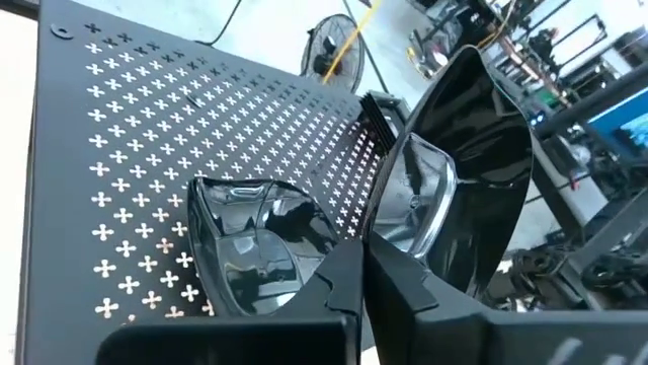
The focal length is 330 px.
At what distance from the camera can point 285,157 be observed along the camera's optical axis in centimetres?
23.7

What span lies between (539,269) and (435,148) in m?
0.522

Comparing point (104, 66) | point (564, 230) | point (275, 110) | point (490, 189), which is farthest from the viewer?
point (564, 230)

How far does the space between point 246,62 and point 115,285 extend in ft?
0.632

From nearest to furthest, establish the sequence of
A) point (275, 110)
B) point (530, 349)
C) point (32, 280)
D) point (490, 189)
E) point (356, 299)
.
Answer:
point (530, 349) → point (356, 299) → point (32, 280) → point (490, 189) → point (275, 110)

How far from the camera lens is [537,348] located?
3.5cm

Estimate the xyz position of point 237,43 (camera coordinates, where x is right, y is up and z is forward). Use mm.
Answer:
(-564, 901, 2060)

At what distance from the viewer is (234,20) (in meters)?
2.170

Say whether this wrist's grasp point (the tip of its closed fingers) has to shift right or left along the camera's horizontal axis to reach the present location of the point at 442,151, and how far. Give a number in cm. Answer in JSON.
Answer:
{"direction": "right", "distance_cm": 4.2}

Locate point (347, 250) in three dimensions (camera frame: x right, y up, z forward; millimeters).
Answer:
(6, -18, 89)

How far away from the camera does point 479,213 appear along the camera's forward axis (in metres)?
0.147

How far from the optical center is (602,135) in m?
0.903

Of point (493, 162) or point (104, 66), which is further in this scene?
point (104, 66)

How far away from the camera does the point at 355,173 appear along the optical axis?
28.0cm

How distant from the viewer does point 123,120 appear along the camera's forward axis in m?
0.173

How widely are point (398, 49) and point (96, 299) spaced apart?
4.335 meters

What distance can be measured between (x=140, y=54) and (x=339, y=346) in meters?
0.226

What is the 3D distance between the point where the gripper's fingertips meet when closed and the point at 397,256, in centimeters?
2.6

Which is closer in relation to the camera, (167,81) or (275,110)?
(167,81)

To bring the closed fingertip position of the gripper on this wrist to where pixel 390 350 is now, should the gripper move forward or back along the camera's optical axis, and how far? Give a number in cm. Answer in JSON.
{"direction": "back", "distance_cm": 3.7}

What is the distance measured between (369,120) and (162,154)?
0.199 meters

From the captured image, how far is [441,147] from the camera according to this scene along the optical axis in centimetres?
14.6

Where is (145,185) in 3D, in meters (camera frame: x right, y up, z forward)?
(-0.091, 0.000, 0.163)

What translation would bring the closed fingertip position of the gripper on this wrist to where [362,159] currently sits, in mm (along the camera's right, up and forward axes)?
(23, 43, 188)

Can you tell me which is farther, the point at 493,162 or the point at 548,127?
the point at 548,127

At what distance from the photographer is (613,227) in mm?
501

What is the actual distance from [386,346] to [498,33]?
486.8 centimetres
